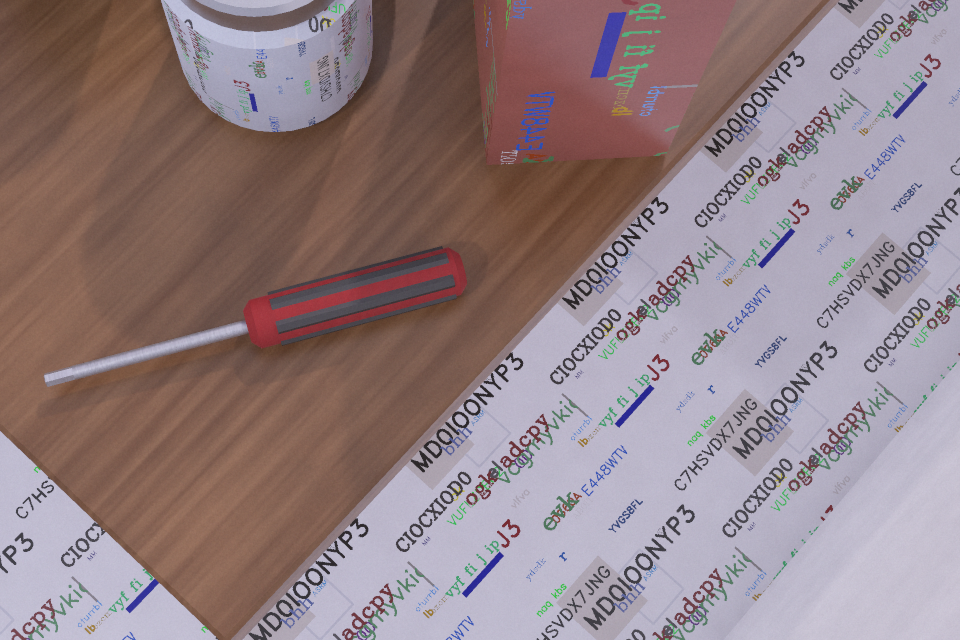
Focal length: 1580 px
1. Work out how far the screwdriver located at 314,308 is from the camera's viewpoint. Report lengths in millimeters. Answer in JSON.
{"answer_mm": 557}
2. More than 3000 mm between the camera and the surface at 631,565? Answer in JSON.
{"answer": false}
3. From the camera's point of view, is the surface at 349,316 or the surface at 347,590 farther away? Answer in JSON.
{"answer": "surface at 347,590"}
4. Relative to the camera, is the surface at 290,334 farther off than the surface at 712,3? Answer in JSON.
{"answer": true}
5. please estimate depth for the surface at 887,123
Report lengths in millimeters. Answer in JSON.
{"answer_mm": 1516}
